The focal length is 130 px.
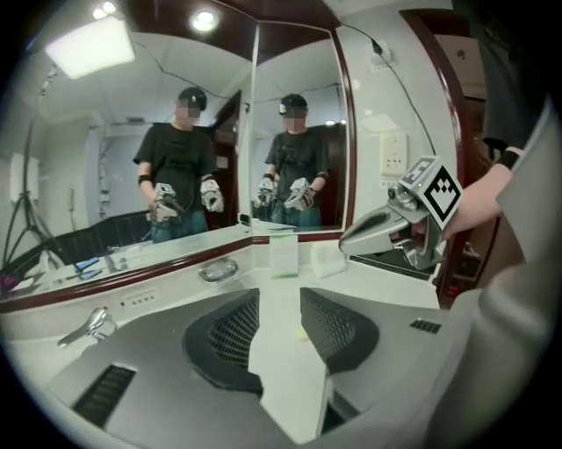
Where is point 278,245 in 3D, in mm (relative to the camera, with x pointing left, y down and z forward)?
(2, 77, 432)

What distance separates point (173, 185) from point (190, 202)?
15.7cm

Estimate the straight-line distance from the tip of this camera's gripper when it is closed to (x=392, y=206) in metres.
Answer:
0.20

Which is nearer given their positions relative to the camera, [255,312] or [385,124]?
[255,312]

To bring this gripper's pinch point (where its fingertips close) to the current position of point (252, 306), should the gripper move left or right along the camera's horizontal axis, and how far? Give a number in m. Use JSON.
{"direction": "left", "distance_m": 0.029}

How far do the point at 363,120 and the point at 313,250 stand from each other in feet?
1.70

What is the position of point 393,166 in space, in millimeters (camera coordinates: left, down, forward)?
(-370, -183, 330)

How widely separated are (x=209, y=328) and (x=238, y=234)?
85.4cm

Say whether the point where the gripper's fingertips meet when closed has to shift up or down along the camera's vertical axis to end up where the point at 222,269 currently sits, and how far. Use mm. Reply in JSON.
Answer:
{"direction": "down", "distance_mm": 74}

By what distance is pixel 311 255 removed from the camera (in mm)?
466

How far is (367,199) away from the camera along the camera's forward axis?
42.7cm

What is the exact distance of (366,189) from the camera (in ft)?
1.39

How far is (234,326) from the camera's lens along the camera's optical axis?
6.8cm

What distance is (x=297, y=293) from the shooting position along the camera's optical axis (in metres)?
0.36

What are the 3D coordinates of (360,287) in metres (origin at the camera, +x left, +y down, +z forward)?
(-0.256, 0.205, 0.357)

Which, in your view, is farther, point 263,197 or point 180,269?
point 263,197

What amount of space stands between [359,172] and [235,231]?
2.707 feet

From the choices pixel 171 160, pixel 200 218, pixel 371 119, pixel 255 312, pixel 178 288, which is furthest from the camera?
pixel 200 218

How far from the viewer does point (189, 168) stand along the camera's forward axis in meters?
0.75

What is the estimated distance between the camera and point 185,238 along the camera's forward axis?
794 mm

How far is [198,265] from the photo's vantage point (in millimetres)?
321

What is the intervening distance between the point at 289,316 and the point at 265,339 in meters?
0.08

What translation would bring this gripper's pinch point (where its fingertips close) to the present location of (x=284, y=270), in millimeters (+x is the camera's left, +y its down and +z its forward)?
(-11, 107, 317)

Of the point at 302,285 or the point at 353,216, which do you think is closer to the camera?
the point at 302,285

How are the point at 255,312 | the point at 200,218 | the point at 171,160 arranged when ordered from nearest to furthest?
the point at 255,312
the point at 171,160
the point at 200,218

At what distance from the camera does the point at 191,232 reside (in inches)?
33.52

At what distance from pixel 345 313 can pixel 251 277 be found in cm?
41.4
